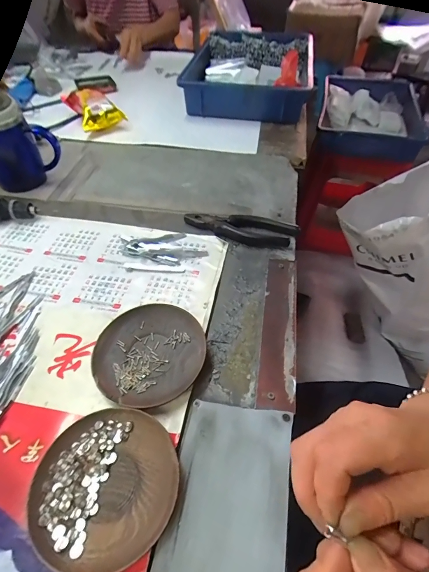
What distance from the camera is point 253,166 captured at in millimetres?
616

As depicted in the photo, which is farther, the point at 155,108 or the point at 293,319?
the point at 155,108

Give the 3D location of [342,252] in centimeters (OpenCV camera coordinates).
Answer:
(48.7, -12.7, 123.0)

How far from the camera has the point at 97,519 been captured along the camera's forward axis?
0.831 ft

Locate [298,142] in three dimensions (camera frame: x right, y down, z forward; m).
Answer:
(0.181, -0.309, 0.697)

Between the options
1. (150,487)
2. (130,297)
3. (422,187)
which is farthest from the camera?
(422,187)

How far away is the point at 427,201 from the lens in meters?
0.887

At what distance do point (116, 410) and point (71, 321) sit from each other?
13.8cm

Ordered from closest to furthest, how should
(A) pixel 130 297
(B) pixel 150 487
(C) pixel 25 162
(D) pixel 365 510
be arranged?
1. (D) pixel 365 510
2. (B) pixel 150 487
3. (A) pixel 130 297
4. (C) pixel 25 162

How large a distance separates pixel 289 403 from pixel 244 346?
7.8 centimetres

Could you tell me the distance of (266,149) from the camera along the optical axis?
2.219 feet

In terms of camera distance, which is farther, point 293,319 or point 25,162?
point 25,162

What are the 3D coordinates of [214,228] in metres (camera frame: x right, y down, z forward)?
(0.000, -0.085, 0.476)

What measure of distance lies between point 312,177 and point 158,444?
3.034 ft

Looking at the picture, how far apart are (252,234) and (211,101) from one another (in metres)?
0.461

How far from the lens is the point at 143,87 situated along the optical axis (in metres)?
1.040

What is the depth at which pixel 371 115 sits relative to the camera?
114.5 centimetres

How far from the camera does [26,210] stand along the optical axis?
0.501 m

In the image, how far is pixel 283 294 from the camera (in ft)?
1.319

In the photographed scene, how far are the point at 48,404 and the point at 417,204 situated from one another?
98.4 centimetres

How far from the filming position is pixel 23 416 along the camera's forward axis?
1.023ft

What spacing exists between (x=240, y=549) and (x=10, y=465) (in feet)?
0.681

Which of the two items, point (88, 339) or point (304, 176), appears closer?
point (88, 339)
